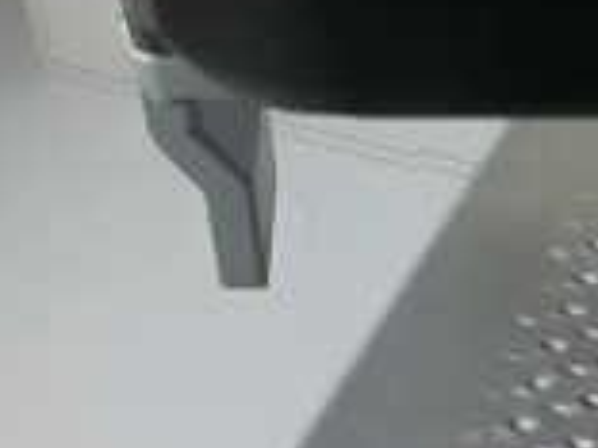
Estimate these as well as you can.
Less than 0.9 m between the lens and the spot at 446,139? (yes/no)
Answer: no
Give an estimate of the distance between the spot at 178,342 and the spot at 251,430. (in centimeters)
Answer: 16.5
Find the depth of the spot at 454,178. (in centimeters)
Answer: 161.1
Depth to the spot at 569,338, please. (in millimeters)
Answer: 417
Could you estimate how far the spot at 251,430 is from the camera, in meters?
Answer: 1.289
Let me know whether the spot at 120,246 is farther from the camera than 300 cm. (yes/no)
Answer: no
